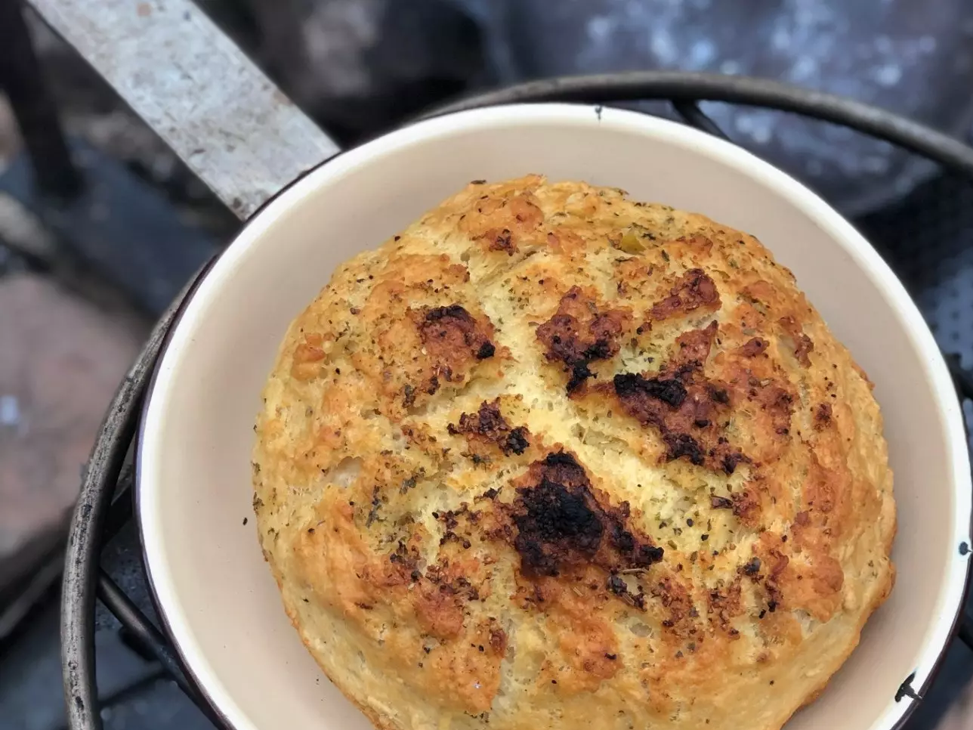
the round loaf of bread camera range (inches) = 16.3
